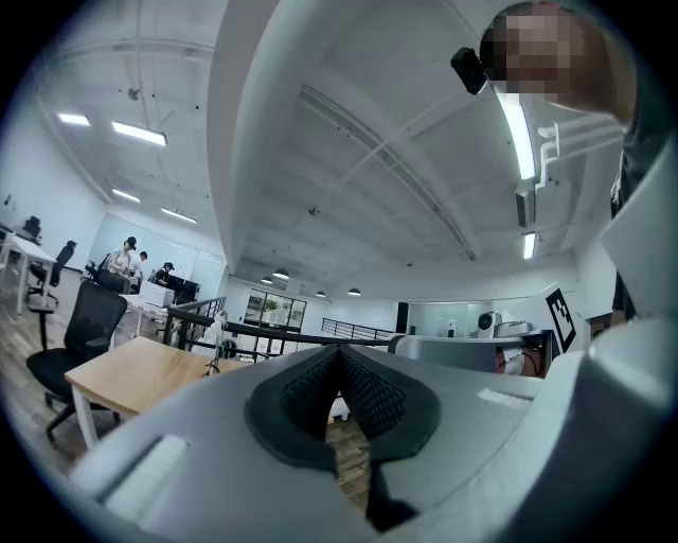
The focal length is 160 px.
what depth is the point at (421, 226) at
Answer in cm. 350.7 cm.
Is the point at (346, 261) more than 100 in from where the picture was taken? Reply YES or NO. YES.
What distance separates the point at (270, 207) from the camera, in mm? 3785 mm.
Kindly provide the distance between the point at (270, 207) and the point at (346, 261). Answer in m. 3.543 m.
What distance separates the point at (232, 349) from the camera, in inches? 47.3 in.
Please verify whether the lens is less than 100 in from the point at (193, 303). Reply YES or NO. YES.
